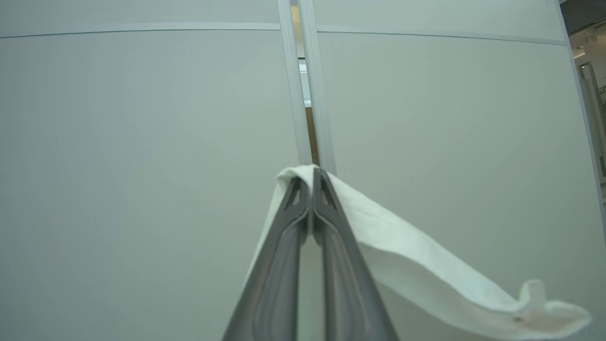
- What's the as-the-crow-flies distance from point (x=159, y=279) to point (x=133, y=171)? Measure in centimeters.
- around 21.8 centimeters
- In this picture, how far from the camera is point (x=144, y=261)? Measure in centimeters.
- around 44.9 centimeters
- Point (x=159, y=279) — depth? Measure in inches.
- around 17.9 inches
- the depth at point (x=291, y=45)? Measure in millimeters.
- around 513 millimeters
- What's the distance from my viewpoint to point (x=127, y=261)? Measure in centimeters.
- around 44.3 centimeters
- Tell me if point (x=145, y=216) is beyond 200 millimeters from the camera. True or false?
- true
